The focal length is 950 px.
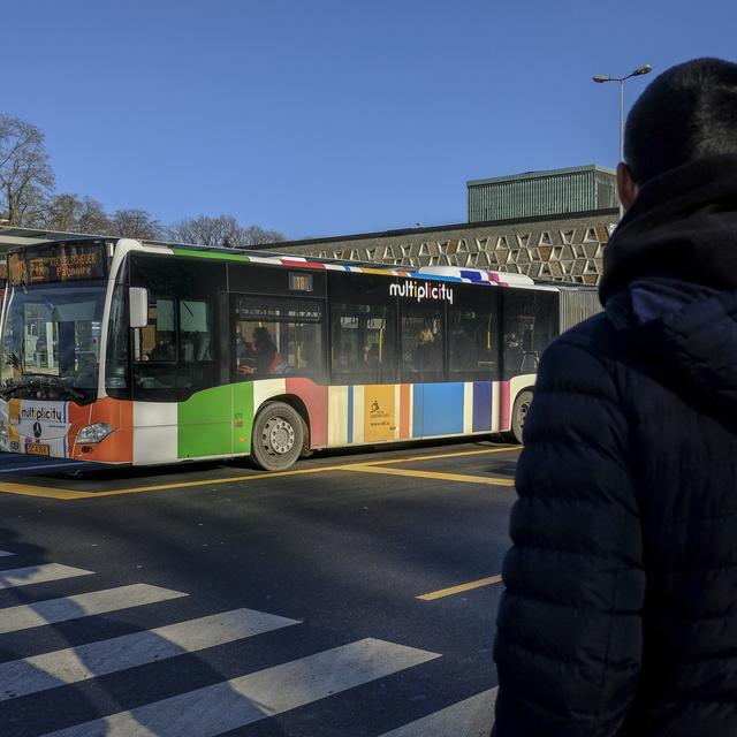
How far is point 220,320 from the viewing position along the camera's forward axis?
12.4m

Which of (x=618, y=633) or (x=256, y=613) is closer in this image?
(x=618, y=633)

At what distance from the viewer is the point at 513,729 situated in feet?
5.04

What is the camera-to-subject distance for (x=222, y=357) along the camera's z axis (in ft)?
40.6

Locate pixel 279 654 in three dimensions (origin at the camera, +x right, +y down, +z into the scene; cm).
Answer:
(-49, 156, 517)

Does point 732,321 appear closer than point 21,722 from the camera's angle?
Yes

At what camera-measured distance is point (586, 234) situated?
40.6 meters

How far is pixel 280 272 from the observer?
1330cm

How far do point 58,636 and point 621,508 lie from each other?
4.79 metres

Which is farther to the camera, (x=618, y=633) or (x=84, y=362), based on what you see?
(x=84, y=362)

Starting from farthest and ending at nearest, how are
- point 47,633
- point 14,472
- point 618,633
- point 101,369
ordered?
point 14,472
point 101,369
point 47,633
point 618,633

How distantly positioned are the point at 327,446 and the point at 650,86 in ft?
40.7

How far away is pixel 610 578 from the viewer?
4.89 feet

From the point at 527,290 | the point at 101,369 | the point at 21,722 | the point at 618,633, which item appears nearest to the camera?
the point at 618,633

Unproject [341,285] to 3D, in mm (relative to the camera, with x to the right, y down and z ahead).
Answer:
(-406, -1251, 14195)

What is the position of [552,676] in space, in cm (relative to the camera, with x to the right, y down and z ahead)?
(29, 49, 149)

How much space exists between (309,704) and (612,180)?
6552cm

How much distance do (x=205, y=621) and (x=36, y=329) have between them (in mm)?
7332

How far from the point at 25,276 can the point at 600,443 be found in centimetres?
1188

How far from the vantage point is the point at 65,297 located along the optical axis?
11859 mm

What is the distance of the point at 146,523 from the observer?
9.13 m

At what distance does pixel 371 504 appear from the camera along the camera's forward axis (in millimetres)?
10203

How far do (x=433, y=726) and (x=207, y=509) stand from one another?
20.0ft
